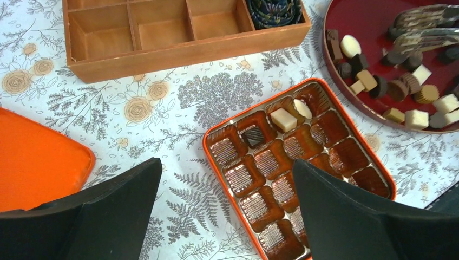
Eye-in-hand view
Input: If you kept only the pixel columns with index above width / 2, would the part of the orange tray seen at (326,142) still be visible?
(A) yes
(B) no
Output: (A) yes
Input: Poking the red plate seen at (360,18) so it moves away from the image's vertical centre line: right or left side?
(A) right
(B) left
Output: (B) left
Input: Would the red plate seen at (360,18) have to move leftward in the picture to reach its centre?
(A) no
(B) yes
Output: (B) yes
